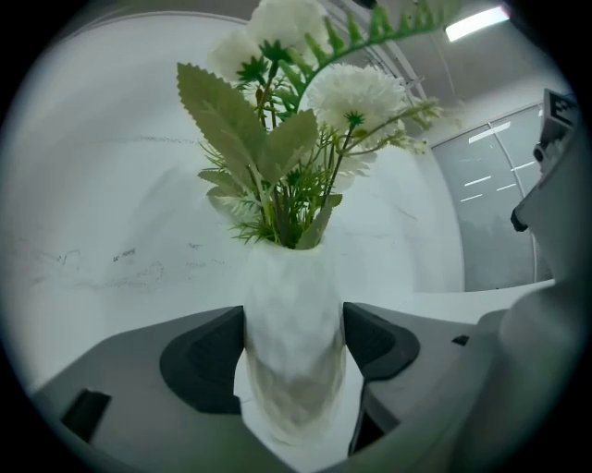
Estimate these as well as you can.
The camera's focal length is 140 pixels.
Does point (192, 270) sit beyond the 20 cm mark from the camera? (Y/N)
N
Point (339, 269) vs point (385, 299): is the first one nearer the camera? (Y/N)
Y
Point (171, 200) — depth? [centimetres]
~11.9 cm
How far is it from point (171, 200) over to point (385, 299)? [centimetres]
~42.8 cm
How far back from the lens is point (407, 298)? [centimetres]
~36.4 cm
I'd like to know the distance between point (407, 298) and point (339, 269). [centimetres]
~35.6 cm
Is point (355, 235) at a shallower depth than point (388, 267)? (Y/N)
Y
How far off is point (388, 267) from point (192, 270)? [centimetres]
~40.0 cm
